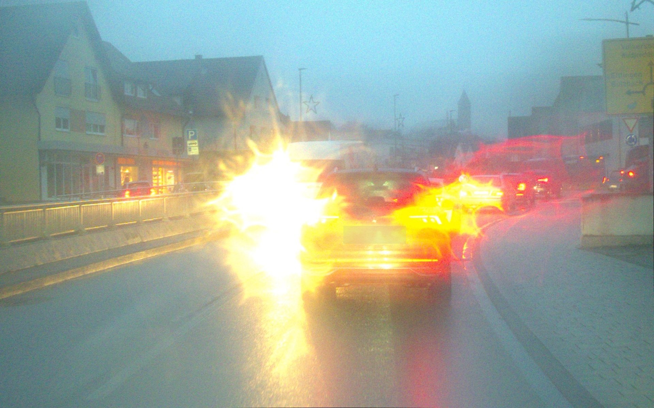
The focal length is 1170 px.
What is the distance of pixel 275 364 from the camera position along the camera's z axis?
9.85 meters

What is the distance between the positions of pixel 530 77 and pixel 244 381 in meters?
15.1

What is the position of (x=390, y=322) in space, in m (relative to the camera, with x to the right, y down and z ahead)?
(0.72, 1.35, 12.89)

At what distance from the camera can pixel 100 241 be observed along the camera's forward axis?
890 inches

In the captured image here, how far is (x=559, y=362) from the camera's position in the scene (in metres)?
9.59

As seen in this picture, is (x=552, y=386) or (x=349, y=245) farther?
(x=349, y=245)

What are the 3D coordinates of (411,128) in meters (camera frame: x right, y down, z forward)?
(0.98, -0.80, 13.15)

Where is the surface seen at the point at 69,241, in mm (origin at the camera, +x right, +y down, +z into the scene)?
(-4674, 758, 21338)

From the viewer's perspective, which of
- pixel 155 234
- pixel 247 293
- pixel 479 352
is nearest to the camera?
pixel 479 352

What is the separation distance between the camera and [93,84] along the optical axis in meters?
72.0

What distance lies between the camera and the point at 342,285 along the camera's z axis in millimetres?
13058

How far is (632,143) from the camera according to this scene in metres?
54.0

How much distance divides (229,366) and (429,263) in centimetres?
395

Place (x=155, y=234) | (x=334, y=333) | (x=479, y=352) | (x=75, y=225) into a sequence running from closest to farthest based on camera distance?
(x=479, y=352), (x=334, y=333), (x=75, y=225), (x=155, y=234)

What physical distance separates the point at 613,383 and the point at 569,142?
14879mm

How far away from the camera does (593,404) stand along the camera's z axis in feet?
25.9

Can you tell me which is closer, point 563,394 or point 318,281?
point 563,394

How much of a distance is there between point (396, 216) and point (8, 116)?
57.6 metres

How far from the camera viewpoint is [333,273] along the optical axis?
43.1ft

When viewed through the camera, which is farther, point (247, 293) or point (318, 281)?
point (247, 293)

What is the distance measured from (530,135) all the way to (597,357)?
1349 centimetres

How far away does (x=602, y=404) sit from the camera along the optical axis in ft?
26.0

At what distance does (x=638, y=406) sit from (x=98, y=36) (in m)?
68.5
